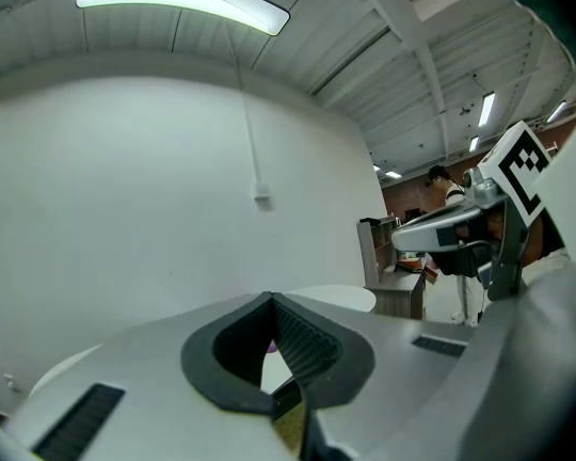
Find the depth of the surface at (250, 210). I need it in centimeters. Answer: Around 85.2 cm.
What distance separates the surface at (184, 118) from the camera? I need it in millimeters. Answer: I'd estimate 657 mm.
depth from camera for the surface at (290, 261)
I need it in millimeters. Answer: It's 970 mm away.
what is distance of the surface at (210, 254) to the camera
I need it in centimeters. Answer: About 69.8 cm from the camera.
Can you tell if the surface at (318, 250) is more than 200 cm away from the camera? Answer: No.
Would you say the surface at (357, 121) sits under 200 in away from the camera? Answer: Yes.
